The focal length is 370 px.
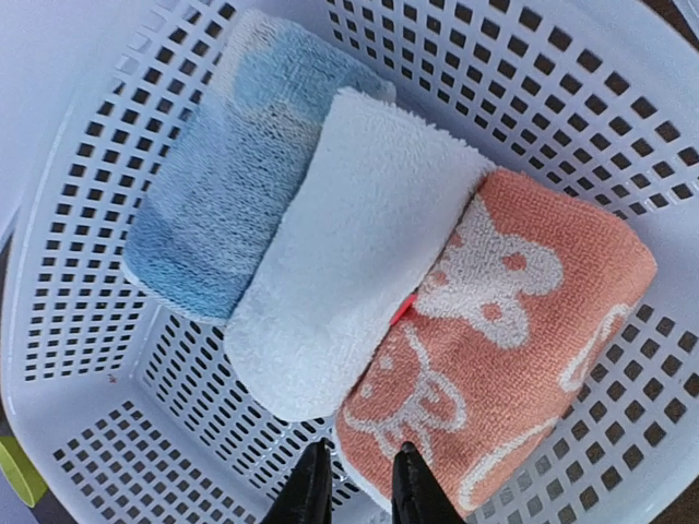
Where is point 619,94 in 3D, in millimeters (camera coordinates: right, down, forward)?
(74, -46, 78)

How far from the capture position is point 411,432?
12.3 cm

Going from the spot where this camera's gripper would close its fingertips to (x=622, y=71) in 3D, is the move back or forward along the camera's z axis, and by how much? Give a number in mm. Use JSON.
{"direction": "back", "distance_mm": 21}

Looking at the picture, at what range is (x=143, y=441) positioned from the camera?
0.211 metres

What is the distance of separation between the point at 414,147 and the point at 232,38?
88 mm

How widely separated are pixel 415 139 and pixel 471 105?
0.058m

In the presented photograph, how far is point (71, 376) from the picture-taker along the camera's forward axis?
19.1cm

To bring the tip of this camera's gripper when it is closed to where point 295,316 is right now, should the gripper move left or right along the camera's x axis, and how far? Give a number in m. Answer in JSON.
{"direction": "left", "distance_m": 0.023}

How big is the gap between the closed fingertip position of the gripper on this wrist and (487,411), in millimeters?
45

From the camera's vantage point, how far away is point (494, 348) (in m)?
0.113

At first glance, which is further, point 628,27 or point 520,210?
point 520,210

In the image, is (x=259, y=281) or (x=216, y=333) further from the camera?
(x=216, y=333)

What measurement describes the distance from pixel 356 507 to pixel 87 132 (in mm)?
262

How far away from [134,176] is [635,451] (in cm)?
23.4

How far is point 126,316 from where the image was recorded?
20.4 centimetres

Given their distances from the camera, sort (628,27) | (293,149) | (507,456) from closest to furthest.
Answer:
1. (628,27)
2. (507,456)
3. (293,149)

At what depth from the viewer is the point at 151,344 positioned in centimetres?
22.9

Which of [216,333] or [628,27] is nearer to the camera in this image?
[628,27]

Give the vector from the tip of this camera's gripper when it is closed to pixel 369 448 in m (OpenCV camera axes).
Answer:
(0.004, 0.018, 0.038)

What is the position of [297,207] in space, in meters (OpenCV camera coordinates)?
(-0.019, -0.017, 0.122)

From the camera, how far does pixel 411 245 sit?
117mm

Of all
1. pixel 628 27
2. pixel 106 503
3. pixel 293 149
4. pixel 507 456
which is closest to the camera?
pixel 628 27

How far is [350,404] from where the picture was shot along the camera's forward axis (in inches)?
5.67

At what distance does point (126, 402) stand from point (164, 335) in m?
0.068

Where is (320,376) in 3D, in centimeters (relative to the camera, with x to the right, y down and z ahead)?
(-1.3, 4.3, 13.2)

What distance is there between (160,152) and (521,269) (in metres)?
0.164

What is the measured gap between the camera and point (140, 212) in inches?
5.93
